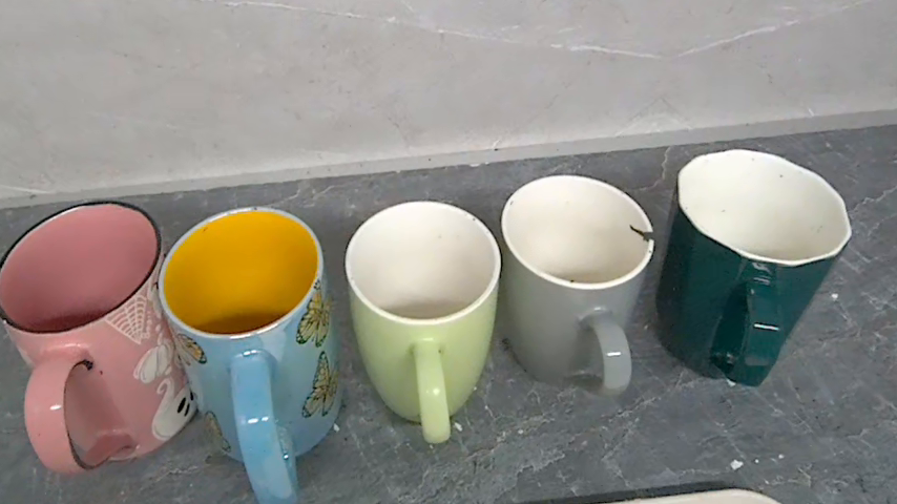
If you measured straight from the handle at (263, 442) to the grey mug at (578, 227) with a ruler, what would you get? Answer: ~0.215 metres
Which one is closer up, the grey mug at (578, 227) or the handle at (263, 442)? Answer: the handle
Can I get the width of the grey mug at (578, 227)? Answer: ~0.068 metres
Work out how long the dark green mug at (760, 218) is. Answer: ~0.123 metres
